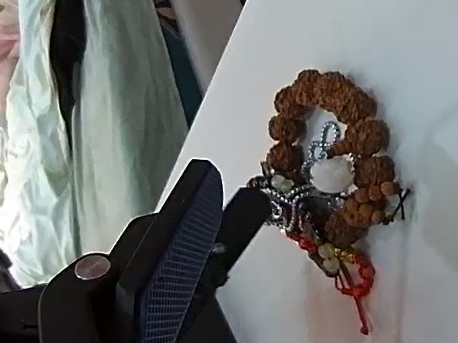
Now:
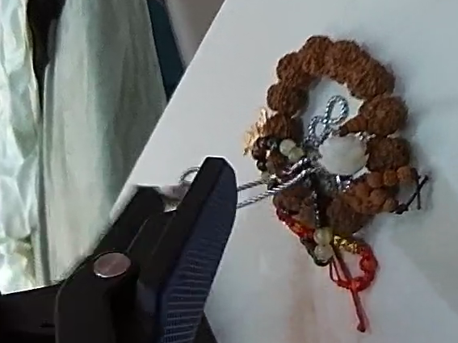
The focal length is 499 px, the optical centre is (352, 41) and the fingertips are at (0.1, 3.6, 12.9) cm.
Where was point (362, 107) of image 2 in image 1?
[347, 131]
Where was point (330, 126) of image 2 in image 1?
[326, 149]
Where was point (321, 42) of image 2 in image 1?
[310, 75]
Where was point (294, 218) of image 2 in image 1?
[299, 235]
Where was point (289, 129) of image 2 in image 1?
[290, 156]
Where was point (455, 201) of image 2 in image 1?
[436, 210]
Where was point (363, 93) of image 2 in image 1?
[347, 118]
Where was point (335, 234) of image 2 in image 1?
[335, 247]
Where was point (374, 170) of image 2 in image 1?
[361, 187]
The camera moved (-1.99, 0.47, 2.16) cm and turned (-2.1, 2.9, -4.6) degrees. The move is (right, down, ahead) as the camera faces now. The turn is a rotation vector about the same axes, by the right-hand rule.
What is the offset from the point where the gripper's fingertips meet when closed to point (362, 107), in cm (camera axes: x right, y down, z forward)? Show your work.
In image 1: (347, 131)
Lens distortion: small
With the camera's turn undone = (347, 131) rotated by (2.1, -2.9, 4.6) degrees = (315, 111)
Disparity in x = 315 - 362 = -47 px
Pixels from centre = 315 - 352 = -37 px
Depth = (focal length * move right - pixels from centre * move ahead) / disparity = (499 * (-1.99) - (-37) * 2.16) / (-47) = (-993.01 - (-79.92)) / (-47) = -913.09 / (-47) = 19.4 cm
Right of the camera = (x - centre x) * depth / focal length = (362 - 352) * 19.4 / 499 = 0.4 cm
Down from the camera = (y - centre y) * depth / focal length = (107 - 41) * 19.4 / 499 = 2.6 cm
Offset = (right, down, depth) - fingertips = (0.4, 2.6, 19.4) - (0.1, 3.6, 12.9) = (0.3, -1.0, 6.5) cm
Is that point where the fingertips would close? no
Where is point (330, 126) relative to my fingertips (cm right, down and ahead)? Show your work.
In image 1: (326, 149)
Lens distortion: small
With the camera's turn undone = (326, 149) rotated by (2.1, -2.9, 4.6) degrees = (293, 127)
Disparity in x = 293 - 330 = -37 px
Pixels from centre = 293 - 352 = -59 px
Depth = (focal length * move right - pixels from centre * move ahead) / disparity = (499 * (-1.99) - (-59) * 2.16) / (-37) = (-993.01 - (-127.44)) / (-37) = -865.57 / (-37) = 23.4 cm
Right of the camera = (x - centre x) * depth / focal length = (330 - 352) * 23.4 / 499 = -1.0 cm
Down from the camera = (y - centre y) * depth / focal length = (126 - 41) * 23.4 / 499 = 4.0 cm
Offset = (right, down, depth) - fingertips = (-1.0, 4.0, 23.4) - (0.1, 3.6, 12.9) = (-1.1, 0.4, 10.5) cm
Is that point where the fingertips would close? no
